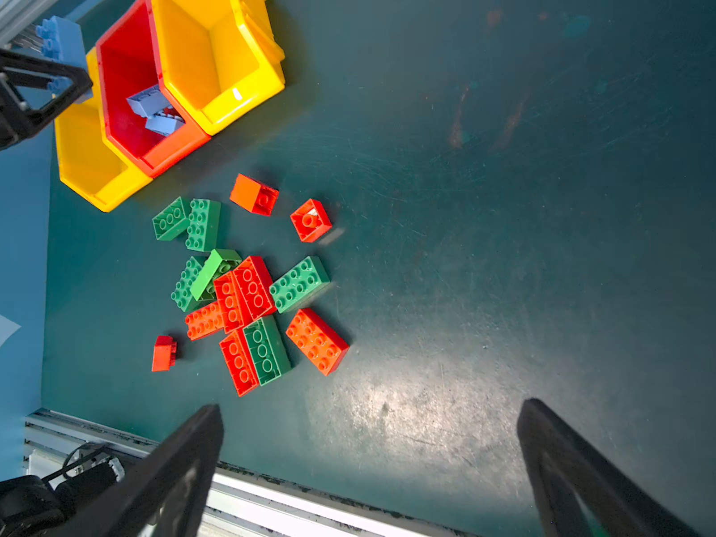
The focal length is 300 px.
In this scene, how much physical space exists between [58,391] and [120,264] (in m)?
0.278

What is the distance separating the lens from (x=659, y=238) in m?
0.216

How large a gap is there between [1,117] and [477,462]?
46.9 cm

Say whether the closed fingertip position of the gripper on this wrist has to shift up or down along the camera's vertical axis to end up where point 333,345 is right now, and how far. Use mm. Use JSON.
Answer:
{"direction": "down", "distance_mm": 26}

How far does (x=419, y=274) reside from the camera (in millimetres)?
288

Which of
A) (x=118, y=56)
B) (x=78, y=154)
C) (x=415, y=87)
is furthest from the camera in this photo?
(x=78, y=154)

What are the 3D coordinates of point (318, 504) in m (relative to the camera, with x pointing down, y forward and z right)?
(0.230, 0.332, -0.041)

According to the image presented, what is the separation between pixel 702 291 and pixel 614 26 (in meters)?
0.196

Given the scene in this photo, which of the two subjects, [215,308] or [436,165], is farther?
[215,308]

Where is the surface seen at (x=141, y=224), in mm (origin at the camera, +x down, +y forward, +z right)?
(-66, 471, -339)

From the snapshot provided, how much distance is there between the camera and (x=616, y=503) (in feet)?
0.207

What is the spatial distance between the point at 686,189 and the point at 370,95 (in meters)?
0.269

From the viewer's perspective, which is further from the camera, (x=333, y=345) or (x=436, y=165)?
(x=333, y=345)

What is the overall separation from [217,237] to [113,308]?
9.81 inches

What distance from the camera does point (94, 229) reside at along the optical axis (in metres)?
0.525

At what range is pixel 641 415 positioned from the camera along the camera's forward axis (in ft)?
0.728

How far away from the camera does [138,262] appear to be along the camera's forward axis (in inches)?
18.56

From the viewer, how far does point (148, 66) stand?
1.440 ft

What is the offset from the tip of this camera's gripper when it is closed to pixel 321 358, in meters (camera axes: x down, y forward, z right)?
(0.040, 0.217, -0.036)

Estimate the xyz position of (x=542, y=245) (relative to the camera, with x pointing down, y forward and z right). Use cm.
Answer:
(-1.8, 24.6, 15.1)

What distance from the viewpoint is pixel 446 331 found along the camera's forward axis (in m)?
0.278

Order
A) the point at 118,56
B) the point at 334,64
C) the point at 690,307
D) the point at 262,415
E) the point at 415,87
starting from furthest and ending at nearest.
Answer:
the point at 118,56
the point at 262,415
the point at 334,64
the point at 415,87
the point at 690,307

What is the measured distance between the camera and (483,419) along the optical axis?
265 millimetres

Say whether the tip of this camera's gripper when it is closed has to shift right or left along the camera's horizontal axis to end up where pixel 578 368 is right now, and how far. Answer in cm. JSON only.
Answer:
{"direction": "right", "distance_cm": 17.1}

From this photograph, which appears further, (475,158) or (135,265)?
(135,265)

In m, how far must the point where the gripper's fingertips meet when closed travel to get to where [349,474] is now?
0.266

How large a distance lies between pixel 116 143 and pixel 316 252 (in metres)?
0.302
